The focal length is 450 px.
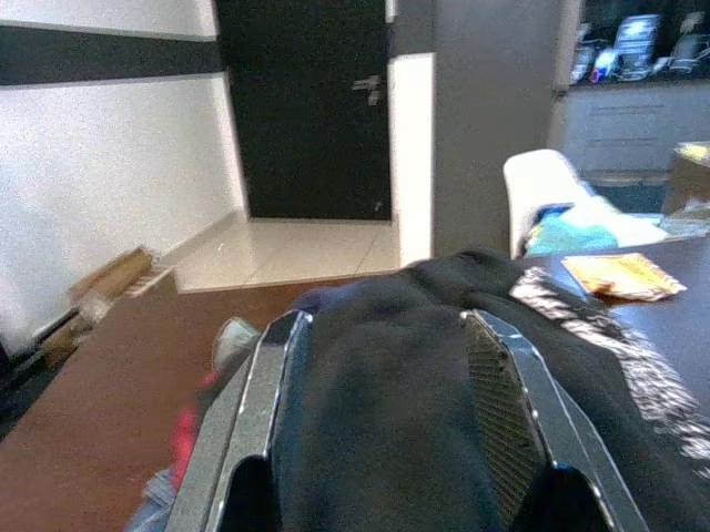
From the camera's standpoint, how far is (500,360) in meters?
0.090

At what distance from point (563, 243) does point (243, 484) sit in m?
1.251

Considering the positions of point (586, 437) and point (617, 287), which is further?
point (617, 287)

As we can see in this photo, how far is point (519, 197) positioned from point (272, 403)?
1.304 metres

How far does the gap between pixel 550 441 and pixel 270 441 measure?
4.3cm

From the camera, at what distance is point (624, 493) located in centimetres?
6.3

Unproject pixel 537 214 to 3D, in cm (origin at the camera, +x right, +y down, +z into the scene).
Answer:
(51.7, -14.9, 130.9)

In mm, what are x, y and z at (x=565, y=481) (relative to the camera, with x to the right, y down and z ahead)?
(31, 32, 67)

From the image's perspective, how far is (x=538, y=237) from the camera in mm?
1236

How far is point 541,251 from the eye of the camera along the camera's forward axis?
121.2cm

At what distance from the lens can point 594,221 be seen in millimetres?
1234

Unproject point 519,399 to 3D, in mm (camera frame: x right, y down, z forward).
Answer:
(28, 23, 79)

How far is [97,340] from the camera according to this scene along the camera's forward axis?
1.892 ft

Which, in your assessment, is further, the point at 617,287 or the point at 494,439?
the point at 617,287

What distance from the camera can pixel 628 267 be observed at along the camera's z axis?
0.681 metres

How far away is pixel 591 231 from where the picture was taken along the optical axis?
3.859 feet

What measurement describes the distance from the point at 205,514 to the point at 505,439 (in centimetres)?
5.3

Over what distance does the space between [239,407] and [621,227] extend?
4.336 feet

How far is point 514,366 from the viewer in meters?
0.085
